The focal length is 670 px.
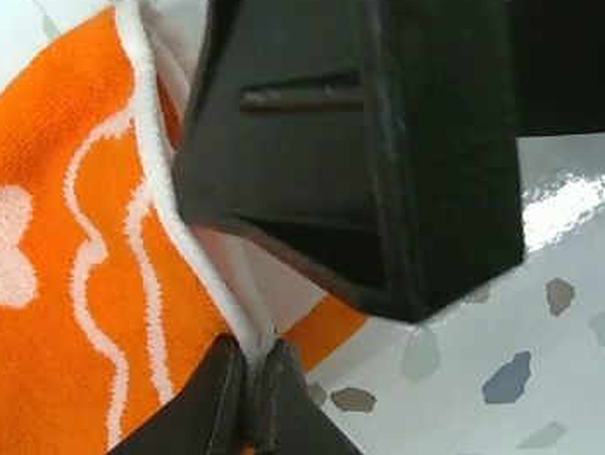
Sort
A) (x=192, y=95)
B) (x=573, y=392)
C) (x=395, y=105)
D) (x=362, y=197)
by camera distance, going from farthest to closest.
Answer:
(x=573, y=392) > (x=192, y=95) > (x=362, y=197) > (x=395, y=105)

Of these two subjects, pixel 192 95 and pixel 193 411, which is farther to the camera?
pixel 192 95

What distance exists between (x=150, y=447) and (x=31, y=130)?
0.126 metres

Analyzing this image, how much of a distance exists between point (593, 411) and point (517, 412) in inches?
0.90

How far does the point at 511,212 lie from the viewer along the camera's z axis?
0.075 metres

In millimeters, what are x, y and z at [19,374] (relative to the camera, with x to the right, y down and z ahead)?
(-84, 44, 197)

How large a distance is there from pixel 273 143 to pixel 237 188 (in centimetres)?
1.5

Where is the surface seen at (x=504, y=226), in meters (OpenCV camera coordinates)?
(0.022, 0.000, 0.075)

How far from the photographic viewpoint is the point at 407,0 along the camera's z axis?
6.3cm

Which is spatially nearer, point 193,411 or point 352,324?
point 193,411

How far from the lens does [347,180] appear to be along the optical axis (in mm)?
90

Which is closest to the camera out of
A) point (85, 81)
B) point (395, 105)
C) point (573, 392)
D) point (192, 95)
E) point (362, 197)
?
point (395, 105)

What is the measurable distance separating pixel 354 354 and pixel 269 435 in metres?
0.121

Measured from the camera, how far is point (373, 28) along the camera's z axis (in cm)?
6.3

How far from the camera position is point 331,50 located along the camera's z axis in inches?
3.47

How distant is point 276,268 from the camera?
20.3cm

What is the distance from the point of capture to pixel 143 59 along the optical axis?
0.179m

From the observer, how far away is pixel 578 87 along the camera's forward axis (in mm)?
166

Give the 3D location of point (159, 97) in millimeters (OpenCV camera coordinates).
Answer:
(-39, -35, 181)

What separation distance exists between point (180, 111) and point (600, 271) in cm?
13.1

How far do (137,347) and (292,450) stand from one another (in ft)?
0.388

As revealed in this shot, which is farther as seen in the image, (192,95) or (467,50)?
(192,95)

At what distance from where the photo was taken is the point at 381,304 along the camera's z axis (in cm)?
7.2
